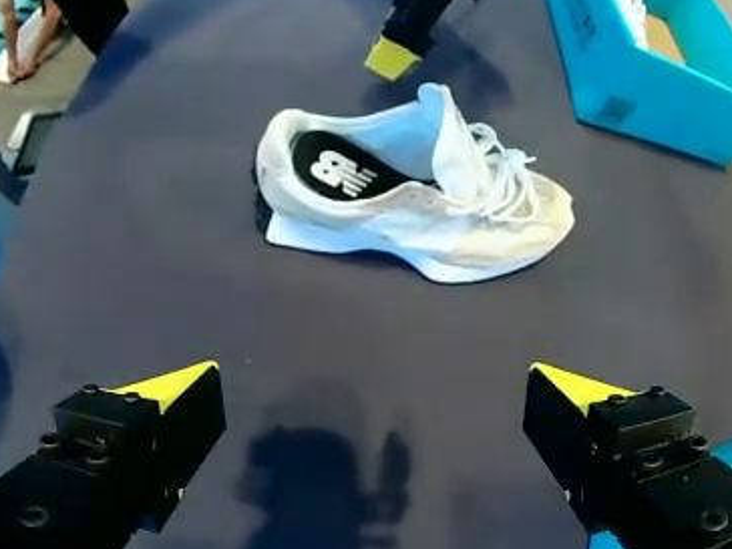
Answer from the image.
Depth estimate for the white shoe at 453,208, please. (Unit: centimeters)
About 31 cm

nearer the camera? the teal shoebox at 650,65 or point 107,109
The teal shoebox at 650,65

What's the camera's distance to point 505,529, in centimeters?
About 32 cm

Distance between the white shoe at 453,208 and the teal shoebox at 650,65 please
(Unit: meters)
About 0.30 m

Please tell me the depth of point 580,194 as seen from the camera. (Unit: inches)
About 17 in

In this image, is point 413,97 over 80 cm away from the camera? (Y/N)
N

